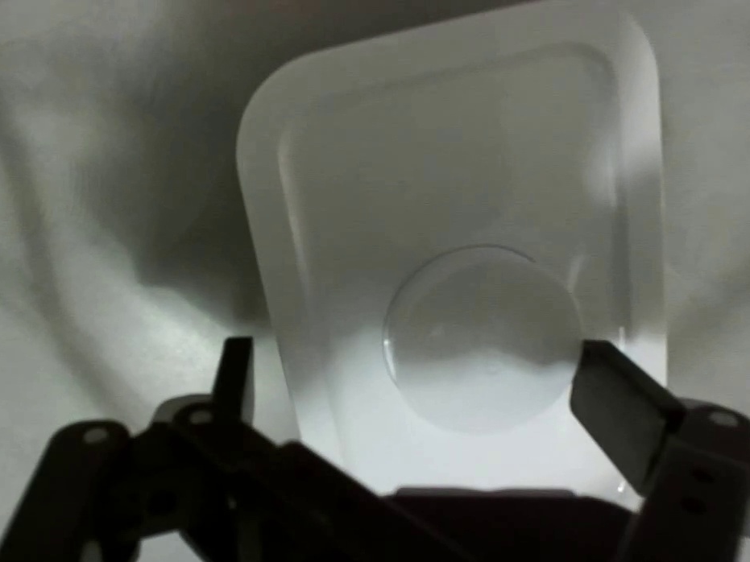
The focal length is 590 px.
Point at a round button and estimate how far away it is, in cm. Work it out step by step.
Location: (481, 332)
Edge pixels: (397, 387), (567, 290)
Size in the image = sqrt((567 - 397)^2 + (387 - 290)^2) = 196 px
Real size: about 5.0 cm
Distance = focal length * real size / size in the image = 590 * 5.0 / 196 = 15.1 cm
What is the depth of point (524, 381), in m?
0.16
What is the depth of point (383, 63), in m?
0.15
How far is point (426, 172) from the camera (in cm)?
16.4
